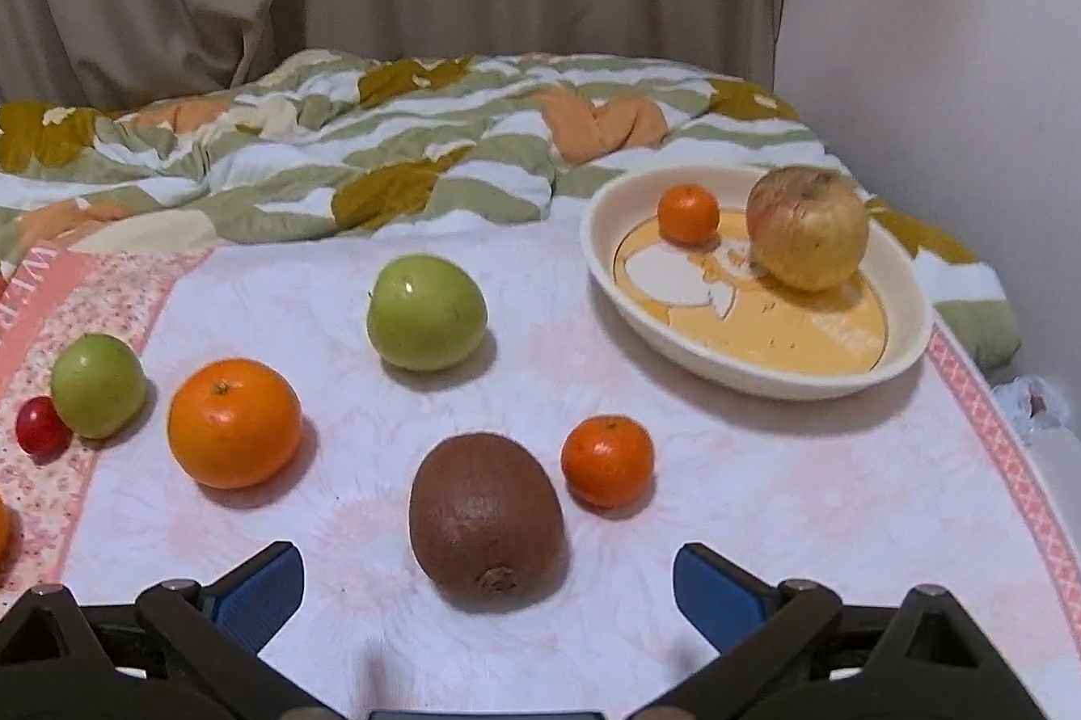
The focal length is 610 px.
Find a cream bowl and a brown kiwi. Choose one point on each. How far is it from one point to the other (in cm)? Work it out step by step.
Cream bowl: at (881, 370), depth ≈ 22.9 cm
Brown kiwi: at (487, 520), depth ≈ 19.4 cm
Gap in the image plane ≈ 18.5 cm
Depth gap = 22.9 - 19.4 = 3.5 cm
Total distance = sqrt(gap in the image plane^2 + depth gap^2) = sqrt(18.5^2 + 3.5^2) = 18.8 cm
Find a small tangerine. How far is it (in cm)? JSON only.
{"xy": [689, 214], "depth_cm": 32.5}
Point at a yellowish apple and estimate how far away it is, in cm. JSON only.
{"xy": [806, 226], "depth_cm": 26.9}
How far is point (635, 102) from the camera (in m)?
0.870
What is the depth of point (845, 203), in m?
0.266
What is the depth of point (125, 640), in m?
0.078
